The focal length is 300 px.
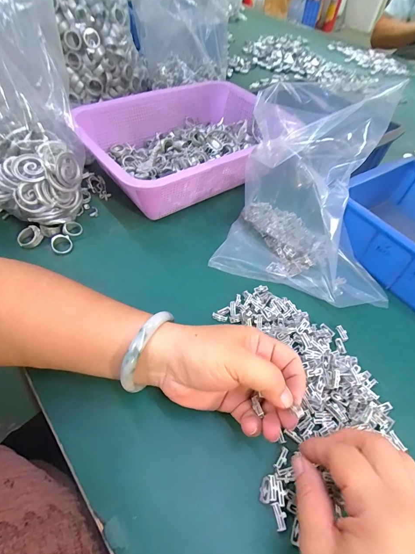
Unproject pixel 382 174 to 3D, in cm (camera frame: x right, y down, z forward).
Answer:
(23.3, -13.7, 40.0)

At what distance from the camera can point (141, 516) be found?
0.705 ft

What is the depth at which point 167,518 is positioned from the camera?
216 mm

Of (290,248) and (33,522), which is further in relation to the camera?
(290,248)

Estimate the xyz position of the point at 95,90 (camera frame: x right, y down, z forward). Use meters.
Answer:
(-0.191, -0.321, 0.514)

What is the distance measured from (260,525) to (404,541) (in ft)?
0.338

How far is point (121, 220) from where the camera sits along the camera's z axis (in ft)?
1.338

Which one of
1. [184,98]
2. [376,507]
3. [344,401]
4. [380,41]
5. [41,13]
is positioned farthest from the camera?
[380,41]

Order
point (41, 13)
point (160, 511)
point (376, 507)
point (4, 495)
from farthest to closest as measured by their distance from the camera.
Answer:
point (41, 13)
point (160, 511)
point (4, 495)
point (376, 507)

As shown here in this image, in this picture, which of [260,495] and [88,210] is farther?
[88,210]

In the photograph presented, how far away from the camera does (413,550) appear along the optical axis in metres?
0.145

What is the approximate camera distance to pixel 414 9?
93.0cm

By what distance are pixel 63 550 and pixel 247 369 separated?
15.8 cm

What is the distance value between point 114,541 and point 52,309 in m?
0.167

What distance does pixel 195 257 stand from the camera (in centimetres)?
37.0

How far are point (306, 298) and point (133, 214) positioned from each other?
0.829 feet

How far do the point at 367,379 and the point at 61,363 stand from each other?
0.277 meters

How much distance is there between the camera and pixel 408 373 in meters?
0.300

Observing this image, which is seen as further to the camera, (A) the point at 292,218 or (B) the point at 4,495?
(A) the point at 292,218

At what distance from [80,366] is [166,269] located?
0.146 m

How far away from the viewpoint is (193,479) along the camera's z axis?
230 mm

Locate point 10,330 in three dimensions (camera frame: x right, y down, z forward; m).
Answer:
(-0.152, 0.041, 0.232)

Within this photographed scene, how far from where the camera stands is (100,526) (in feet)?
0.690
